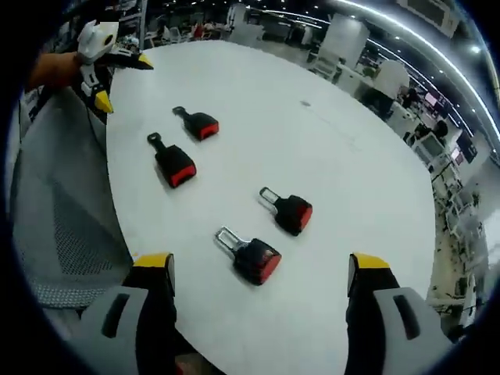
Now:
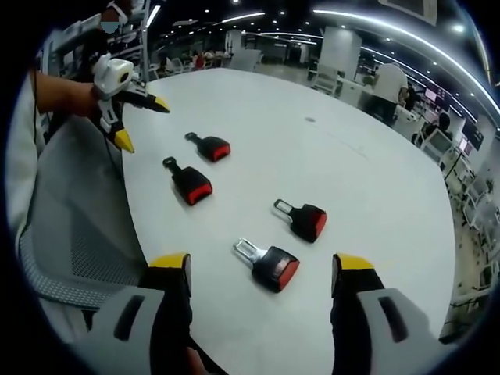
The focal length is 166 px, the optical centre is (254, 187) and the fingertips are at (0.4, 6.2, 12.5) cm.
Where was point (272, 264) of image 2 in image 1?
[255, 257]
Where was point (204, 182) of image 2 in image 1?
[188, 163]
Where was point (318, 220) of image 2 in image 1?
[303, 214]
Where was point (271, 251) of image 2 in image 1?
[254, 243]
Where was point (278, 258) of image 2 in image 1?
[261, 251]
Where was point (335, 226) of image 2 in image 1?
[319, 219]
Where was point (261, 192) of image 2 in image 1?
[246, 178]
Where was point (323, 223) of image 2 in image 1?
[308, 217]
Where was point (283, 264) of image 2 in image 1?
[266, 258]
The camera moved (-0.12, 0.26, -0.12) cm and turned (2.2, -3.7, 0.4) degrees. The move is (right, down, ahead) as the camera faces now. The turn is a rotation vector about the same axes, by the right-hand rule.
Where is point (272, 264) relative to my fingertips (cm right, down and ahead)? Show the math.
In image 1: (255, 257)
Lens distortion: small
Corrected for the turn = (255, 257) rotated by (-2.2, 3.7, -0.4) degrees = (266, 265)
Shift in x = 266 − 272 = -6 px, too small to triangulate
Depth ≈ 19.5 cm
Right of the camera ≈ 2.3 cm
Down from the camera ≈ 9.8 cm
Offset = (right, down, depth) − fingertips = (2.3, 9.8, 19.5) − (0.4, 6.2, 12.5) = (1.9, 3.6, 7.0) cm
Would closing now pinch that exact spot? no
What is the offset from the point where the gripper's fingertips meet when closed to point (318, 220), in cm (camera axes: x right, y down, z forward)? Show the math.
In image 1: (303, 214)
Lens distortion: small
Corrected for the turn = (303, 214) rotated by (-2.2, 3.7, -0.4) degrees = (316, 221)
Shift in x = 316 − 318 = -2 px, too small to triangulate
Depth ≈ 24.1 cm
Right of the camera ≈ 9.9 cm
Down from the camera ≈ 5.1 cm
Offset = (right, down, depth) − fingertips = (9.9, 5.1, 24.1) − (0.4, 6.2, 12.5) = (9.5, -1.1, 11.6) cm
Would closing now pinch that exact spot? no
